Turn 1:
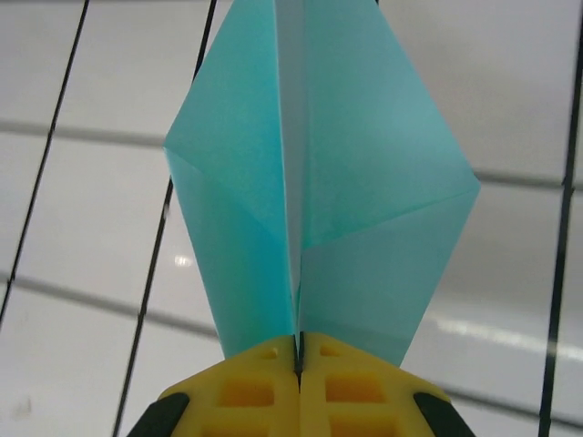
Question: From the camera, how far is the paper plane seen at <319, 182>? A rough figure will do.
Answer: around 9 cm

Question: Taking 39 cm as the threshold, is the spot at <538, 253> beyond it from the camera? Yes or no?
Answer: no

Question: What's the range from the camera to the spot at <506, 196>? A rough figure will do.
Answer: around 17 cm

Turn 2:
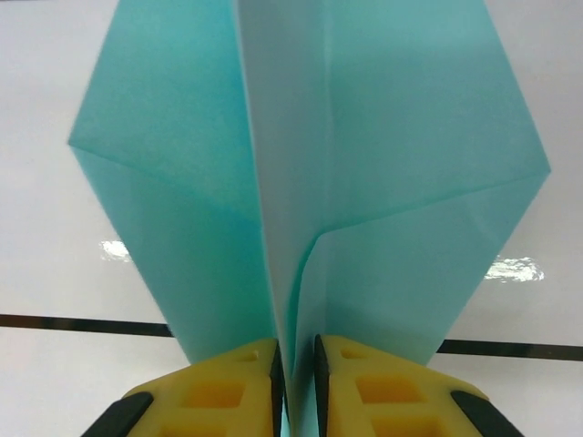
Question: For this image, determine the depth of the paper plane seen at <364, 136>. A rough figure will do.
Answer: around 9 cm

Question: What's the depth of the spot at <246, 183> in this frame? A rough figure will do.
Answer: around 10 cm

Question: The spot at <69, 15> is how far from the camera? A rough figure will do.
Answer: around 11 cm

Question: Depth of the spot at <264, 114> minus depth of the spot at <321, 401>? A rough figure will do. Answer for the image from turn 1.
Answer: around 3 cm

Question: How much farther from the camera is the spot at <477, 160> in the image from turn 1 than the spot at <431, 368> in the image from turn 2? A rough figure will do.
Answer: 7 cm

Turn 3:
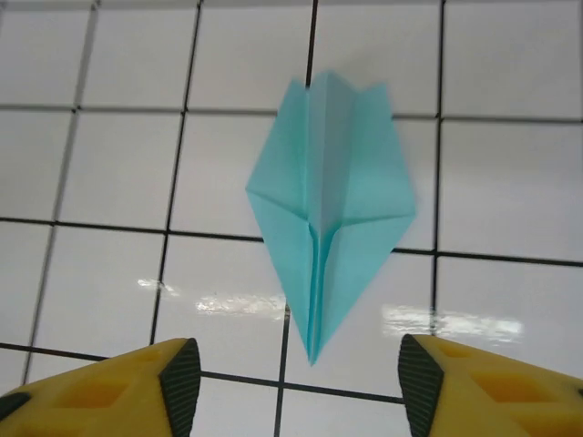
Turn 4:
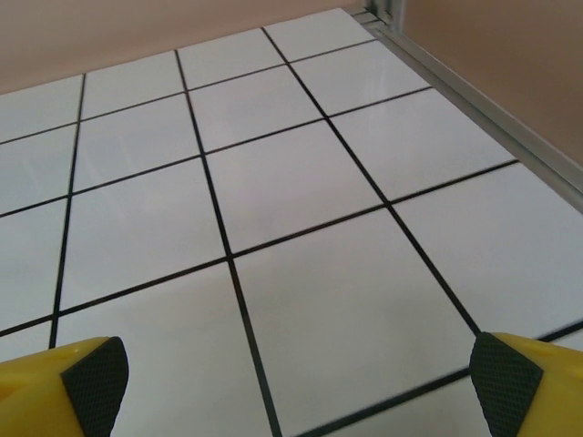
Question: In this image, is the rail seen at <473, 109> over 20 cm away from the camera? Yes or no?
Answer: yes

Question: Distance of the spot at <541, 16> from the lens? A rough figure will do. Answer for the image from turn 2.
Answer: around 9 cm

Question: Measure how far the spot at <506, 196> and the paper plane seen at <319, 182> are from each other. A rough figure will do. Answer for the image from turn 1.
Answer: around 12 cm

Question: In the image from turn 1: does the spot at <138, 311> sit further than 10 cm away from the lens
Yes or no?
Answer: yes

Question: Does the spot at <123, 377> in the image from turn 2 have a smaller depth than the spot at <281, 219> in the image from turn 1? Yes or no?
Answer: no

